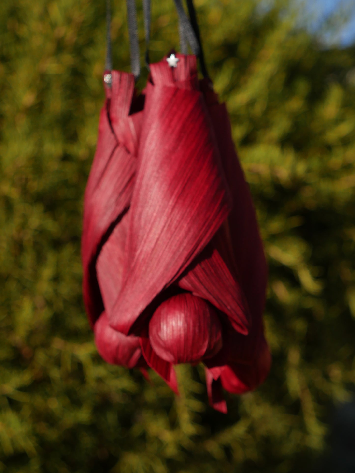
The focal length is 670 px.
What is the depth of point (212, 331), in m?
0.21
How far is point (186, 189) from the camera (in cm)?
21.8
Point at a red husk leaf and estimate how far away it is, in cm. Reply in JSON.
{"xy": [170, 191], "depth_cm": 21.7}
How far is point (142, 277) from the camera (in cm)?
21.5
